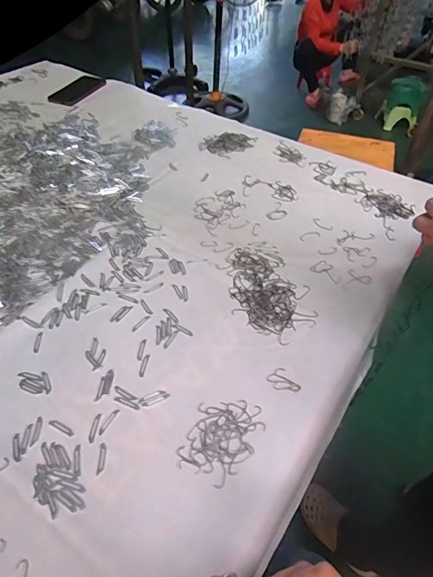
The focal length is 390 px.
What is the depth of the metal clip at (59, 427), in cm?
43.8
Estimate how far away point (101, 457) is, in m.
0.412
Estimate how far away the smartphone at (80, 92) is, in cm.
107.3
